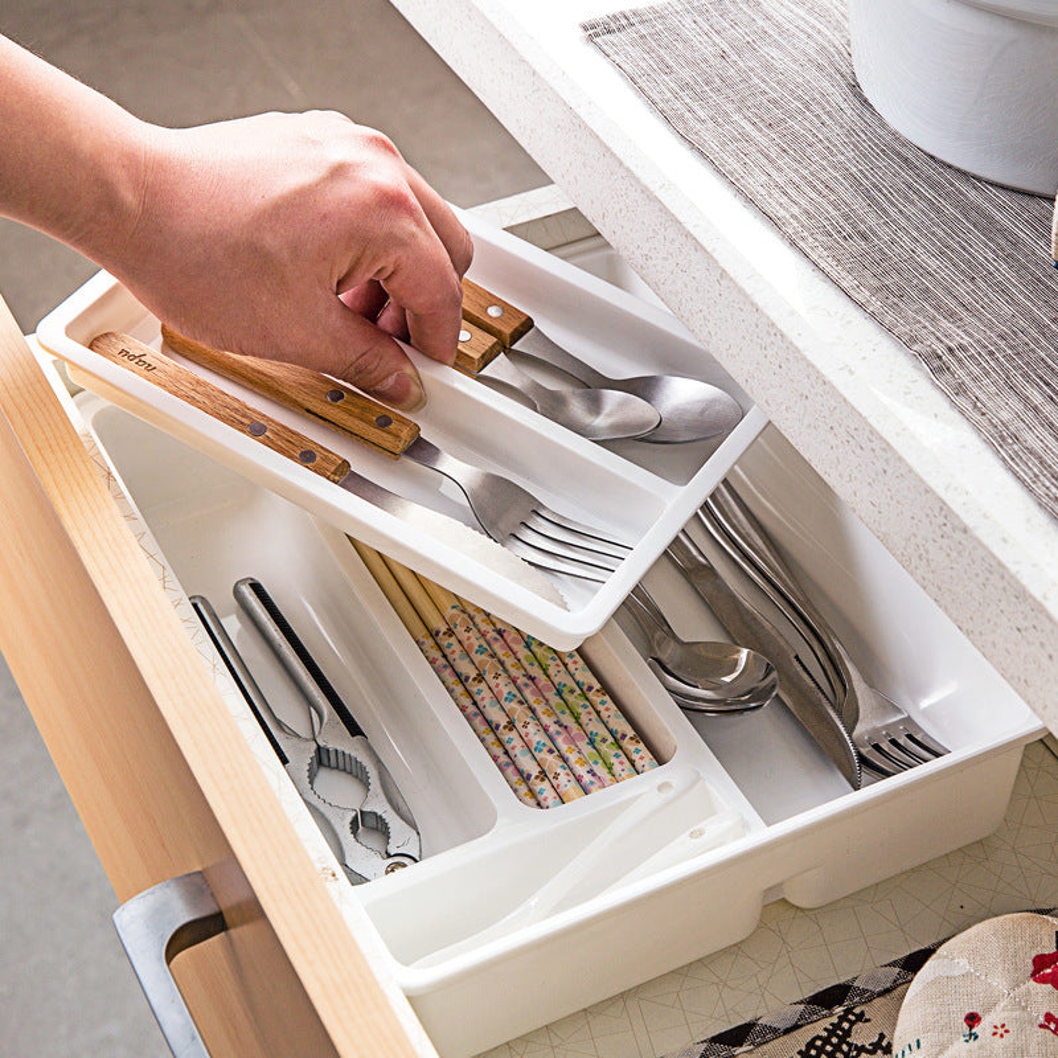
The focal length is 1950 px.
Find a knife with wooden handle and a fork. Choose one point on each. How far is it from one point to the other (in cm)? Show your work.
Knife with wooden handle: pixel (279, 438), depth ≈ 61.3 cm
Fork: pixel (407, 442), depth ≈ 62.4 cm
Difference in the image plane ≈ 4.0 cm
Depth difference = 62.4 − 61.3 = 1.1 cm
Total distance = √(difference in the image plane² + depth difference²) = √(4.0² + 1.1²) = 4.1 cm
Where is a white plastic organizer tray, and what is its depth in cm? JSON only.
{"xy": [466, 433], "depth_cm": 65.0}
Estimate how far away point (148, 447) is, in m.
0.715
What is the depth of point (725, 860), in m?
0.542
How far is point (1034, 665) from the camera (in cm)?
44.6
